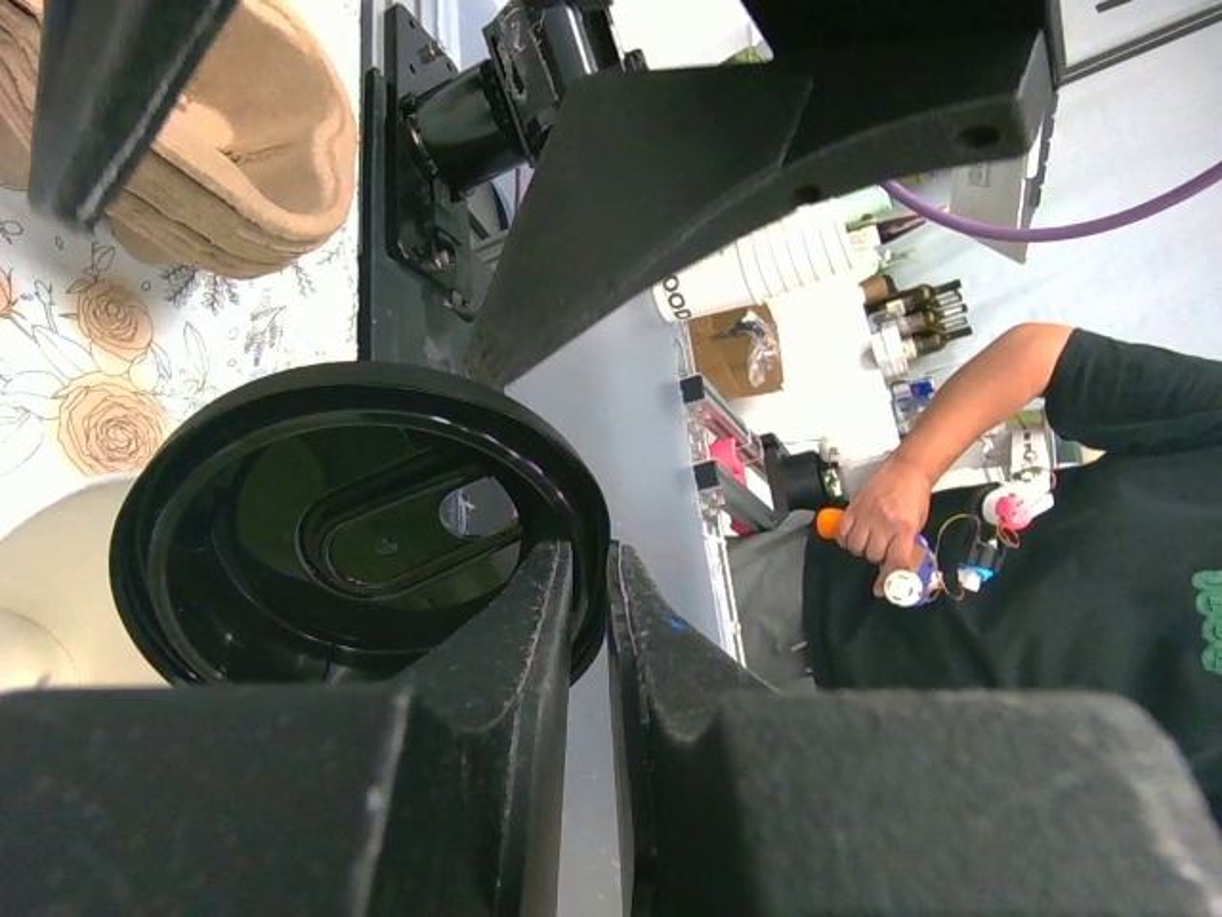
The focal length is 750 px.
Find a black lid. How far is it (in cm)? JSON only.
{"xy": [340, 511], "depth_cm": 14.6}
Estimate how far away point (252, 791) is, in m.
0.03
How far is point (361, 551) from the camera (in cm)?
15.2
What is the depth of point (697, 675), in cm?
8.1
